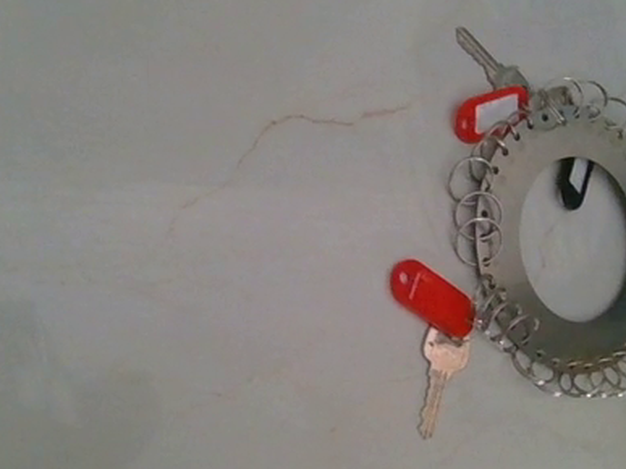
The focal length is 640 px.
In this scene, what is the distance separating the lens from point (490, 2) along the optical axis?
0.33 meters

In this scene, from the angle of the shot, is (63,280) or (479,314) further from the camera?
(479,314)

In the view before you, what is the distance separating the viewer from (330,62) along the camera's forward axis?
282 millimetres

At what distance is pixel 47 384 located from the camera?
212 millimetres

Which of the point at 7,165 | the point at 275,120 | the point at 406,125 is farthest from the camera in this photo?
the point at 406,125

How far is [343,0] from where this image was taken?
0.950ft

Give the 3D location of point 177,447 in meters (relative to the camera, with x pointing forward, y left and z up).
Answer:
(0.228, 0.050, -0.078)

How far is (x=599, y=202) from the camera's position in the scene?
0.35 meters

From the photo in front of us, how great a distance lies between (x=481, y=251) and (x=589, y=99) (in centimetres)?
12.3

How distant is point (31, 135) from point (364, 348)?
153 millimetres

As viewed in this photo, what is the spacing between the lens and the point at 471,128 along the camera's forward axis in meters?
0.31

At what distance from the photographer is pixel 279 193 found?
0.26m

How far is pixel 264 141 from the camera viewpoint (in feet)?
0.86

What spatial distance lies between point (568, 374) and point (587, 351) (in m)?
0.02

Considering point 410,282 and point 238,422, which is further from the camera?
point 410,282

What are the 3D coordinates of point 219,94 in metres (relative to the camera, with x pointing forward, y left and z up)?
(0.256, 0.037, 0.055)

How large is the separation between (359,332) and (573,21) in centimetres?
22.0
